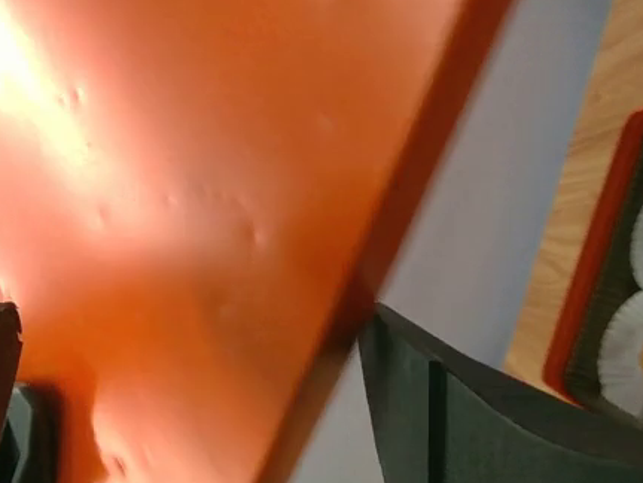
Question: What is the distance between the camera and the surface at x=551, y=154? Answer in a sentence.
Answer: The estimated depth of the surface at x=551, y=154 from the camera is 77.6 centimetres.

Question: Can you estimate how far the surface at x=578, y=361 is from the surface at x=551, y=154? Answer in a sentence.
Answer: The segment joining the surface at x=551, y=154 and the surface at x=578, y=361 has a length of 35.5 centimetres.

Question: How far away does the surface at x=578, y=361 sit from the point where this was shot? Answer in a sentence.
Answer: The z-distance from the camera to the surface at x=578, y=361 is 48.2 centimetres.

